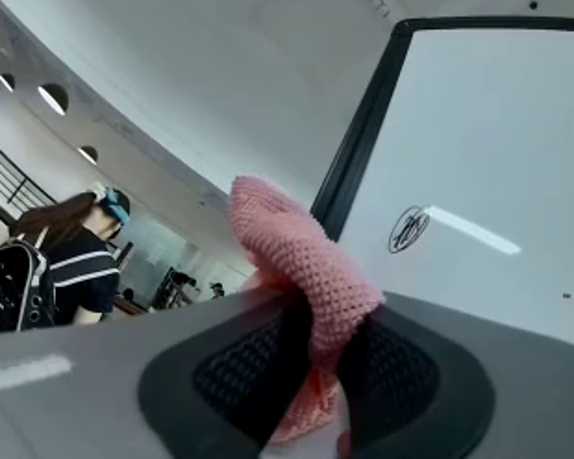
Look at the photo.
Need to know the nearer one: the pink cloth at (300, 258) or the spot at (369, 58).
pink cloth at (300, 258)
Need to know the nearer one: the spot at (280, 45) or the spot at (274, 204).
spot at (274, 204)
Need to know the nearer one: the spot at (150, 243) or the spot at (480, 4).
spot at (480, 4)
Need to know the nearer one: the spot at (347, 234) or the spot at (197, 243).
spot at (347, 234)
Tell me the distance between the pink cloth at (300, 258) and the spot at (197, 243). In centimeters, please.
727
